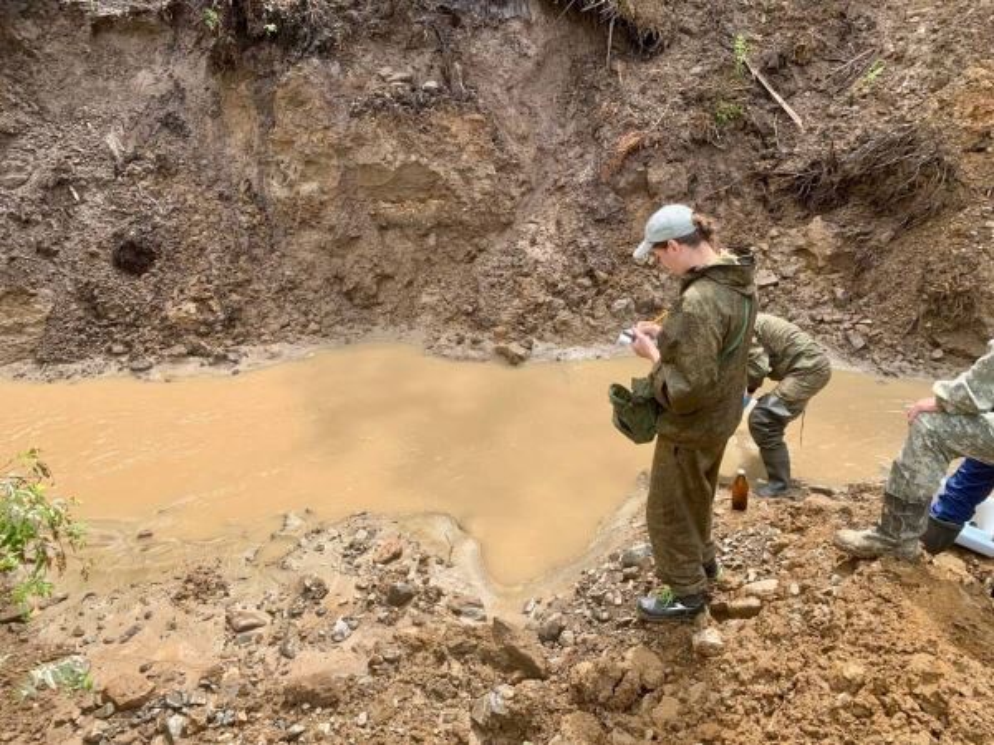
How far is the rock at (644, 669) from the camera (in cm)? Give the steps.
Edge pixels: (632, 647), (659, 686)
Physical size ≈ 19.1 cm
Size in the image = √((659 − 632)² + (686 − 647)²) = 47 px
Focal length ≈ 700 px
Depth = focal length × physical size ÷ size in the image = 700 × 19.1 ÷ 47 = 284.5 cm
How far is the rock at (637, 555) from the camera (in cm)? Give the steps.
Edge pixels: (618, 559), (651, 559)
Physical size ≈ 16.8 cm
Size in the image = 651 − 618 = 33 px
Depth = focal length × physical size ÷ size in the image = 700 × 16.8 ÷ 33 = 356.4 cm
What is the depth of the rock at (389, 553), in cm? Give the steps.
Edge pixels: (372, 560), (403, 545)
Physical size ≈ 20.0 cm
Size in the image = √((403 − 372)² + (560 − 545)²) = 34 px
Depth = focal length × physical size ÷ size in the image = 700 × 20.0 ÷ 34 = 411.8 cm
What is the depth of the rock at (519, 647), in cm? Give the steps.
Edge pixels: (502, 617), (533, 678)
Physical size ≈ 29.6 cm
Size in the image = √((533 − 502)² + (678 − 617)²) = 68 px
Depth = focal length × physical size ÷ size in the image = 700 × 29.6 ÷ 68 = 304.7 cm
